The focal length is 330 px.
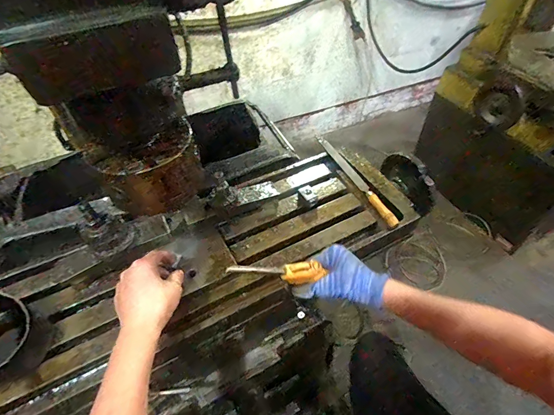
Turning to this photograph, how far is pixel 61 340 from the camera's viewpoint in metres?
0.47

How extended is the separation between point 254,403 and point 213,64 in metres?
1.42

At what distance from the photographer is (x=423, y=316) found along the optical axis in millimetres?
415

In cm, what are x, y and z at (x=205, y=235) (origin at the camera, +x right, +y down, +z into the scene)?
(-11.8, 4.6, 56.8)

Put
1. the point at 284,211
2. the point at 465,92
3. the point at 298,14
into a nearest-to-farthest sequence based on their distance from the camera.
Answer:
1. the point at 284,211
2. the point at 465,92
3. the point at 298,14

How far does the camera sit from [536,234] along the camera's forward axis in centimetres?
139.7

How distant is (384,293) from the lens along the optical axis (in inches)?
16.85

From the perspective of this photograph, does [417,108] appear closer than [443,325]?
No

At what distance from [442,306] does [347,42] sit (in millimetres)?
1702

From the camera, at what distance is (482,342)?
1.256ft

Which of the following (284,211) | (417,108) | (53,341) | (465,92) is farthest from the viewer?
(417,108)

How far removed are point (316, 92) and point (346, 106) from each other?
0.28 metres

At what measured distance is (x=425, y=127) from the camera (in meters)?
1.75

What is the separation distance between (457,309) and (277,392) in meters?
0.36

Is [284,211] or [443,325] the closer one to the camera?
[443,325]

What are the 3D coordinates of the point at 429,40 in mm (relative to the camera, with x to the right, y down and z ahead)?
(951, -1042, 2006)

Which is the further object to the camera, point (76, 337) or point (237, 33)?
point (237, 33)

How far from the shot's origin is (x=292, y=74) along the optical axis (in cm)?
181.0

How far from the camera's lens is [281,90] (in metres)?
1.85

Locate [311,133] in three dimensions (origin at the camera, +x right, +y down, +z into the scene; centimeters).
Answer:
(23.2, -48.7, 216.2)

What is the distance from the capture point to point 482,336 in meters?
0.38

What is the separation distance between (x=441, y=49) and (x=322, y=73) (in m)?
0.86

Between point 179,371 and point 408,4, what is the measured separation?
2092 millimetres
